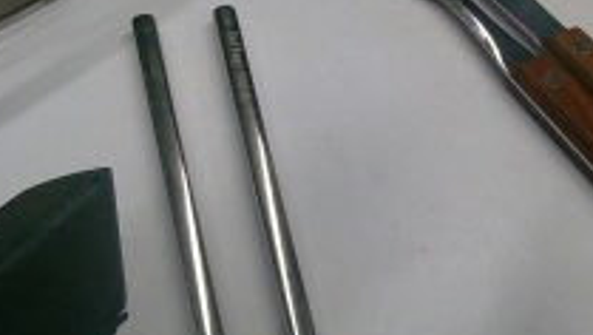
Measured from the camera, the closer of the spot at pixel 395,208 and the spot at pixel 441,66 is the spot at pixel 395,208.
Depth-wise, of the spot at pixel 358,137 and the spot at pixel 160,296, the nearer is the spot at pixel 160,296.
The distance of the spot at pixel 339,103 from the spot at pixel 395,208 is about 37 millimeters.
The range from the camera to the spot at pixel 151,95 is 169 millimeters.
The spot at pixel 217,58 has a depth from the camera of 182 millimeters.
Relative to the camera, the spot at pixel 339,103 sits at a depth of 172 millimeters.
